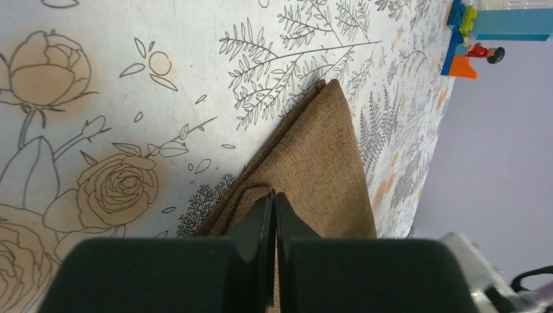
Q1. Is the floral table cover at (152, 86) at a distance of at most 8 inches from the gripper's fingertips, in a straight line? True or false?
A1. True

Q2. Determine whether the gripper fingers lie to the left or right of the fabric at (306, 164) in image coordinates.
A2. left

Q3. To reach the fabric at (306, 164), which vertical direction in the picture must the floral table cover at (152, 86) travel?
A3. down

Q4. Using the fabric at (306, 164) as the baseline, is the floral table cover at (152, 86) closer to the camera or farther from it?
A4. closer

